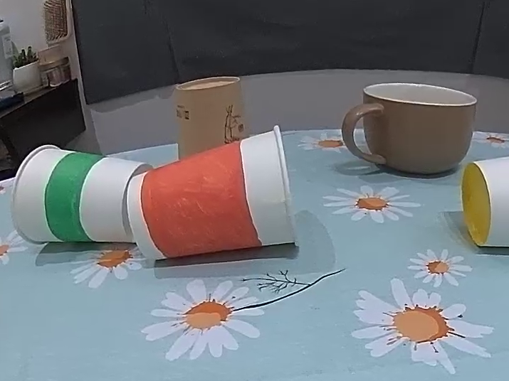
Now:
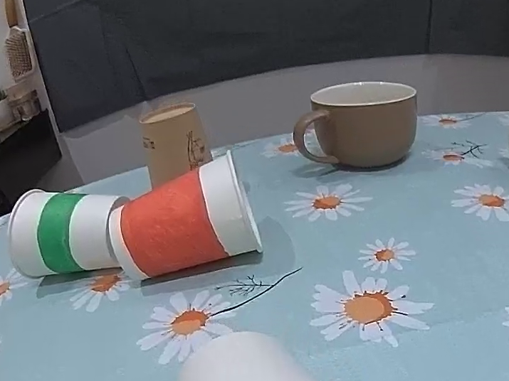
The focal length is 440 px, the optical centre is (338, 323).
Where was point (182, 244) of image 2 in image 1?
[210, 224]
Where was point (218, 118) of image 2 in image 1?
[250, 111]
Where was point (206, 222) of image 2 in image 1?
[241, 201]
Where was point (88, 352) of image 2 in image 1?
[83, 334]
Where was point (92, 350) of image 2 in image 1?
[88, 333]
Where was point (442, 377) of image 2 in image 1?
out of view
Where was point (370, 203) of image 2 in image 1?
[419, 210]
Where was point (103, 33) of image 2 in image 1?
[145, 7]
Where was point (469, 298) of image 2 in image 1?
out of view
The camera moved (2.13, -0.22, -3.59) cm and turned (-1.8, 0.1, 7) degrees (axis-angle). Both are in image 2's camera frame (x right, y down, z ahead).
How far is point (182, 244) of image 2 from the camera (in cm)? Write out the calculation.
Same point in image 1: (210, 224)
Lens distortion: too large to triangulate
Depth ≈ 25.4 cm
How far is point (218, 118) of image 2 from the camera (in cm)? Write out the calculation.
Same point in image 1: (250, 111)
Lens distortion: too large to triangulate
Depth ≈ 91.4 cm
